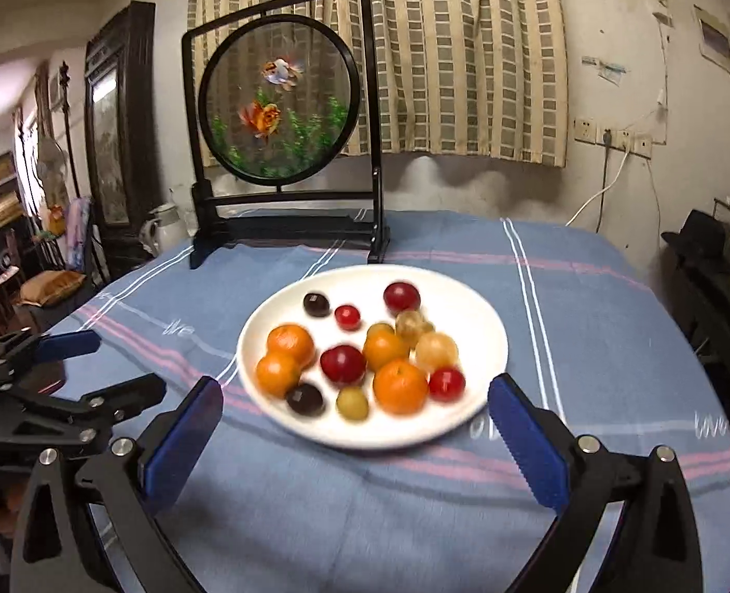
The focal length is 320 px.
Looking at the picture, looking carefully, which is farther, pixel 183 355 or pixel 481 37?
pixel 481 37

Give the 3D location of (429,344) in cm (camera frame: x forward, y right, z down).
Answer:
(27.1, 5.6, 4.2)

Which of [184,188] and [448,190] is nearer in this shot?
[448,190]

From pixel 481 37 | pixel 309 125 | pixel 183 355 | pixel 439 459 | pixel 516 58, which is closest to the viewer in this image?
pixel 439 459

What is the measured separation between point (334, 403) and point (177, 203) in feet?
5.371

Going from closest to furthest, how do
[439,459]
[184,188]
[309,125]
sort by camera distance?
[439,459], [309,125], [184,188]

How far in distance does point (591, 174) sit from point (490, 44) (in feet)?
1.804

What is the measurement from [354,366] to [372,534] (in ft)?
0.440

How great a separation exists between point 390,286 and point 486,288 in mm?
133

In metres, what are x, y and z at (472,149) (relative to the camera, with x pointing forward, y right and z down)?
(0.903, 0.348, -0.467)

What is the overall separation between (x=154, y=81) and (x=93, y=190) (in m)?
0.752

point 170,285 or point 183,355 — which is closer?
point 183,355

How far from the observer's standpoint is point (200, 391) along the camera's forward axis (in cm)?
9.3

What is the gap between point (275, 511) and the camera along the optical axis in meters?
0.178

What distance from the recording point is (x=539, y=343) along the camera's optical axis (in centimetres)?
29.3

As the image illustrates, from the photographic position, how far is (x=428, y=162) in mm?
1024

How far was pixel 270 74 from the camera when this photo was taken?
399 millimetres

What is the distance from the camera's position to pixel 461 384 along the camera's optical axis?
23.7cm

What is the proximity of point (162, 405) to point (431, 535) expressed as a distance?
0.260 meters

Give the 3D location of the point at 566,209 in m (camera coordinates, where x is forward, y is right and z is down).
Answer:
(0.931, 0.711, -0.300)

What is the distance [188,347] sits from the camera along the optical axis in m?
0.320

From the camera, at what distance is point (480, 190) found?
1018mm

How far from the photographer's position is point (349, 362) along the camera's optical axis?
0.834 ft
